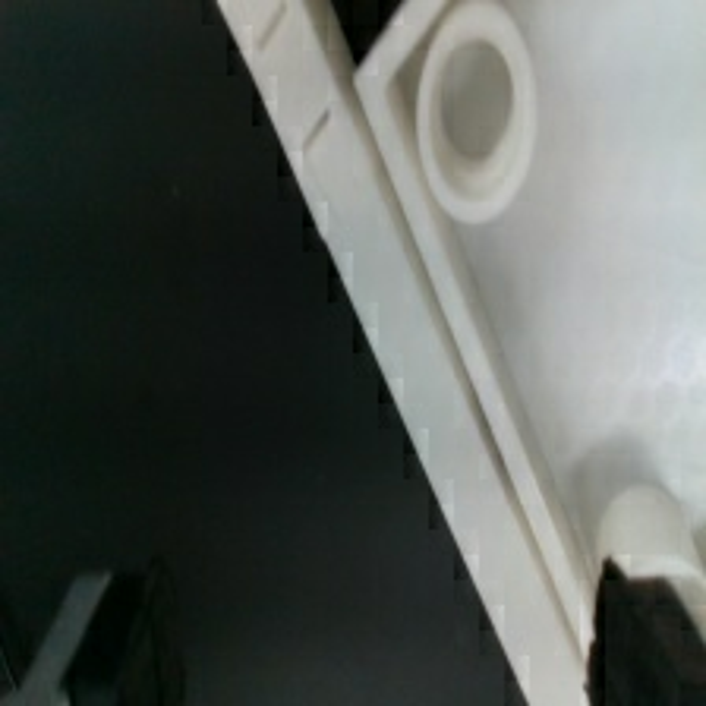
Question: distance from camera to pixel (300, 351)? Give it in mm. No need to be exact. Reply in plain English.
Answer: I'd say 204 mm.

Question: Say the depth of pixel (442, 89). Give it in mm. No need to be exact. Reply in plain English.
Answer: Roughly 170 mm.

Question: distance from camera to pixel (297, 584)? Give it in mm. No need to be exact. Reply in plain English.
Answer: 232 mm.

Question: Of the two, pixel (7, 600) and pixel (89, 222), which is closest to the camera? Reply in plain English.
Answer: Pixel (89, 222) is closest.

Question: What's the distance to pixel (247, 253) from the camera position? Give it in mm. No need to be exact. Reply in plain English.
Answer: It's about 198 mm away.

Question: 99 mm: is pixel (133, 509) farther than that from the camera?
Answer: yes

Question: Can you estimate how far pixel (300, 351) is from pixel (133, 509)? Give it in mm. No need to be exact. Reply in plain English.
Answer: Straight line: 101 mm.

